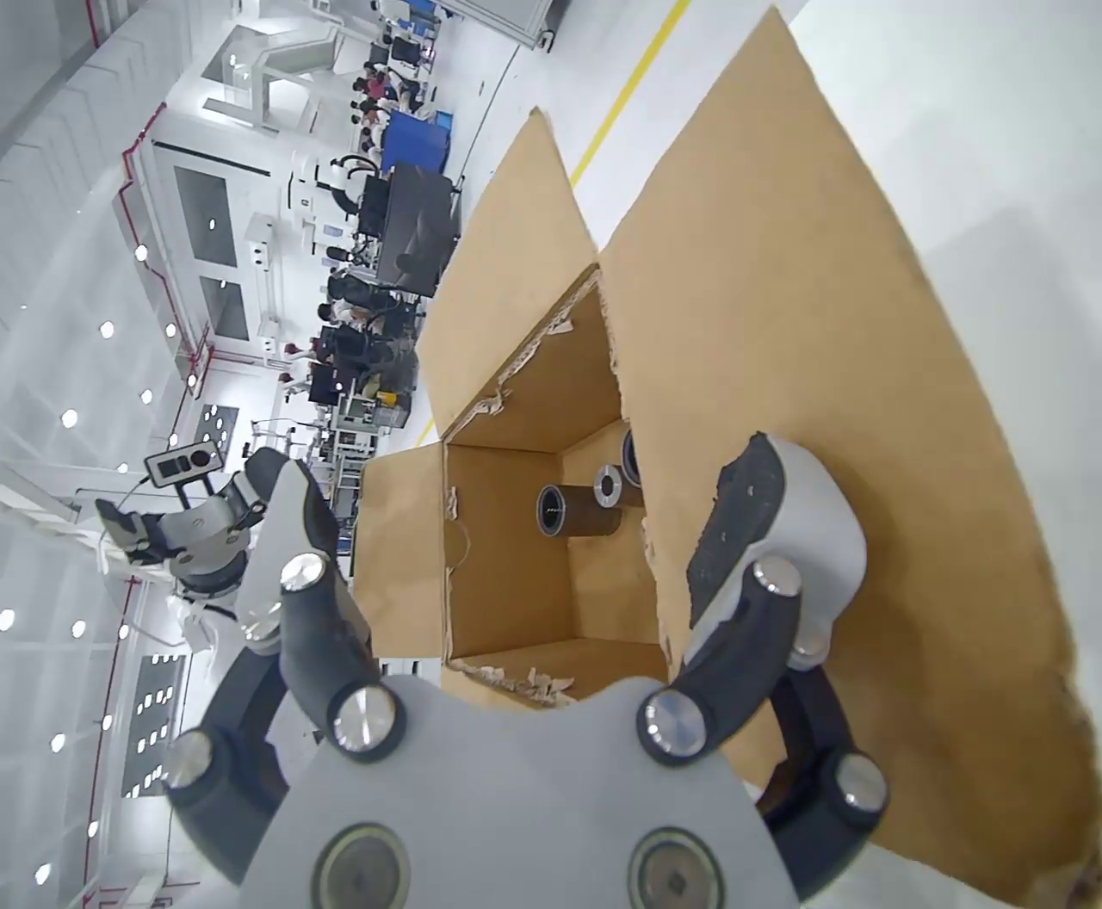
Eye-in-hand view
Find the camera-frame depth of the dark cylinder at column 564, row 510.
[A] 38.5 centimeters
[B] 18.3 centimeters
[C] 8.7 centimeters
[A]
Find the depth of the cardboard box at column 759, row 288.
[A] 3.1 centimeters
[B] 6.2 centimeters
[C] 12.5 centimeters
[C]
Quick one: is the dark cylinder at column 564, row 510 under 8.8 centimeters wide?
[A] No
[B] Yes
[B]
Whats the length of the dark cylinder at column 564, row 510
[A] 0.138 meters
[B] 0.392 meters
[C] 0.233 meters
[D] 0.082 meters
[D]
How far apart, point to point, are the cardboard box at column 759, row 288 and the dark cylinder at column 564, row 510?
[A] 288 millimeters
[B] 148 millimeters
[A]
